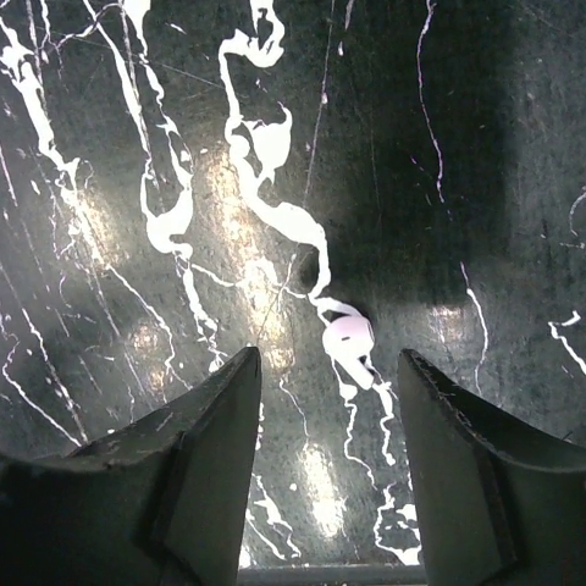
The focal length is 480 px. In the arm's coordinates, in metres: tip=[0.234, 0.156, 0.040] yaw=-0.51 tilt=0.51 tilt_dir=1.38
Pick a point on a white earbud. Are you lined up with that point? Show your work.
White earbud: at (347, 338)
Spot straight below the gripper: (341, 318)
Offset right in the picture ≈ 0.001 m
Offset up in the picture ≈ -0.008 m
Picture right, in the arm's axes = (cos(yaw), sin(yaw)) = (cos(-0.51), sin(-0.51)) = (0.873, -0.488)
Picture up, in the arm's axes = (-sin(yaw), cos(yaw)) = (0.488, 0.873)
Move = offset right * picture right + offset up * picture up = 0.001 * (0.873, -0.488) + (-0.008) * (0.488, 0.873) = (-0.003, -0.007) m
Target = tip + move = (0.234, 0.156) + (-0.003, -0.007) = (0.231, 0.149) m
Distance to move = sqrt((-0.003)^2 + (-0.007)^2) = 0.008 m
Lined up (within 0.02 m)? 0.008 < 0.02, so yes
